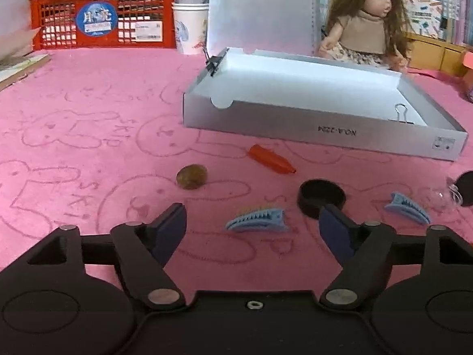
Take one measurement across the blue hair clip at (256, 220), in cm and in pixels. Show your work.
Actual size ≈ 3.2 cm
Opposite edges: (231, 220), (283, 220)
Apparent size = 283 - 231 = 52 px
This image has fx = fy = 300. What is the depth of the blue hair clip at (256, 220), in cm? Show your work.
Distance from the camera = focal length × actual size / apparent size = 300 × 3.2 / 52 = 18.5 cm
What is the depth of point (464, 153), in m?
0.307
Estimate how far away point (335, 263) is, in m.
0.167
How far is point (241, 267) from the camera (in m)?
0.161
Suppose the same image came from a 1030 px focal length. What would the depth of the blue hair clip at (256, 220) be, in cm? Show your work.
Distance from the camera = focal length × actual size / apparent size = 1030 × 3.2 / 52 = 63.4 cm
